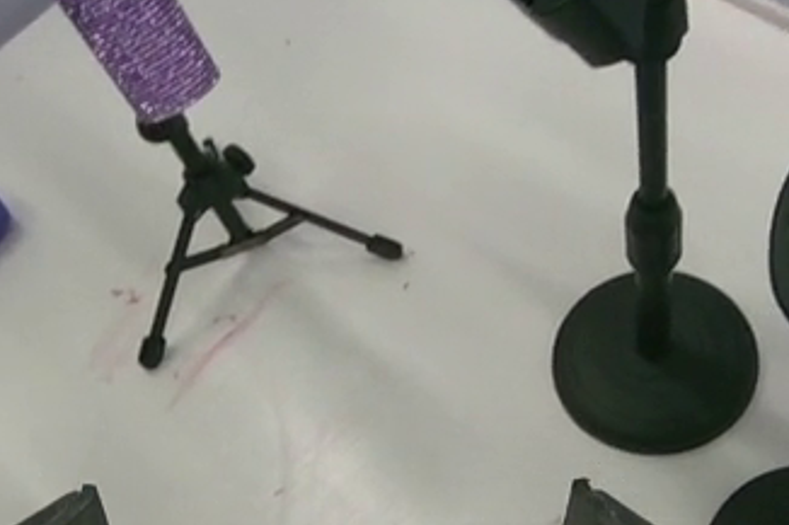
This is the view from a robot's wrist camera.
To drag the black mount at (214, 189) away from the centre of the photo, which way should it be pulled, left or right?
left
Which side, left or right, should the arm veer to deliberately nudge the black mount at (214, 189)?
left
